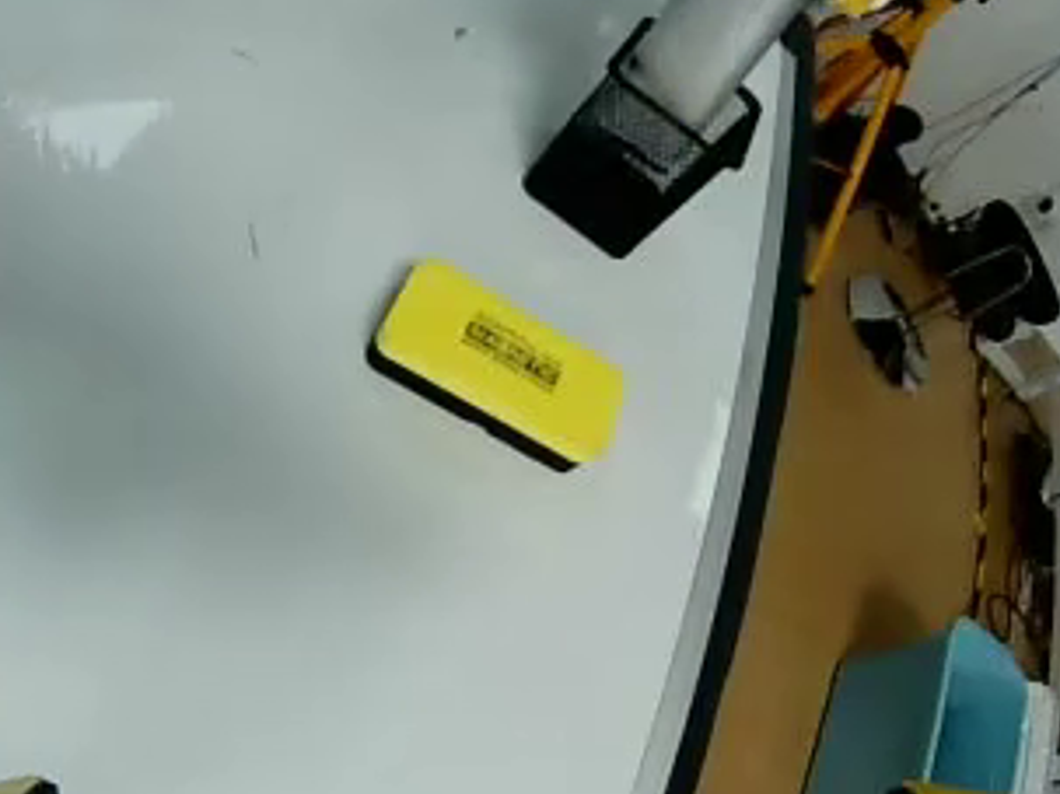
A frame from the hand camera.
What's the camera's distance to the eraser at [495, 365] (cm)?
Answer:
The camera is 30.6 centimeters from the eraser at [495, 365].
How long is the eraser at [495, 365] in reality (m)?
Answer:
Approximately 0.112 meters.
